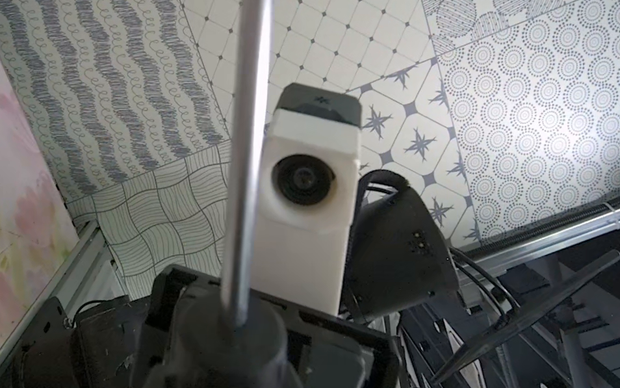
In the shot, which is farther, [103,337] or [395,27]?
[395,27]

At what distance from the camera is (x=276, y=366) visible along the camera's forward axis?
0.081 m

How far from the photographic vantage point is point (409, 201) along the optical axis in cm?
25.9

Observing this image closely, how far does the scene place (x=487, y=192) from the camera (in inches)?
31.83

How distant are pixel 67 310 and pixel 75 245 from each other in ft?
0.343

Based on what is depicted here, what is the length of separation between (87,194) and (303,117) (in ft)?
2.143

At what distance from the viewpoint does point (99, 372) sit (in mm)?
361

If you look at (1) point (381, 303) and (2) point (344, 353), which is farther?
(1) point (381, 303)

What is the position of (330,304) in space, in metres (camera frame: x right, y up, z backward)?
(0.006, -0.041, -0.190)

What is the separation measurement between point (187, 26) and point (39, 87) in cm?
25.8

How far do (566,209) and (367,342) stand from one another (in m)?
0.758

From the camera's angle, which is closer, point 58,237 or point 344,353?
point 344,353

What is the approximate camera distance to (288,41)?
667 mm

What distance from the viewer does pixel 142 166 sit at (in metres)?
0.687

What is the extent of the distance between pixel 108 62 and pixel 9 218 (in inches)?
11.15

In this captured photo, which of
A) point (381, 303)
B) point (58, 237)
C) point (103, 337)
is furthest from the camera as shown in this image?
point (58, 237)

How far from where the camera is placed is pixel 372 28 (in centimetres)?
68.4

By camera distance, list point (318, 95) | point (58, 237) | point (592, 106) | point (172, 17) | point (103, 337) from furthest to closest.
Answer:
point (592, 106) → point (172, 17) → point (58, 237) → point (103, 337) → point (318, 95)

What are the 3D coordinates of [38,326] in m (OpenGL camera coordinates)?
(-0.296, -0.137, -0.445)

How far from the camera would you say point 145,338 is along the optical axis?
188 mm

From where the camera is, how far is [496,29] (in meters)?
0.718

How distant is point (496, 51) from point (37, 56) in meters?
0.719

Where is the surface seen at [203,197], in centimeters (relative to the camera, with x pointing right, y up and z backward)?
(-18.2, -0.4, -72.1)
